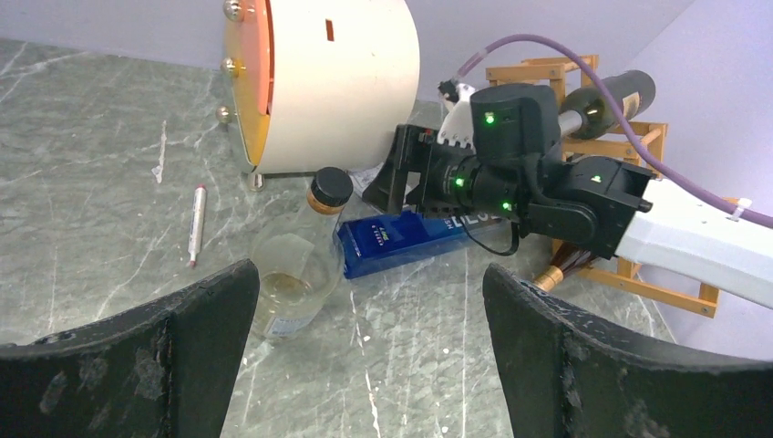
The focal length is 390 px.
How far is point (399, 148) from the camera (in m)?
0.42
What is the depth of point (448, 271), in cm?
59.3
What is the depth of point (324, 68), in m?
0.38
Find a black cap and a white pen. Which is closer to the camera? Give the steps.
Black cap: at (331, 182), depth ≈ 26.9 cm
White pen: at (200, 195), depth ≈ 49.4 cm
Compare the depths: 26.9 < 49.4
Answer: black cap
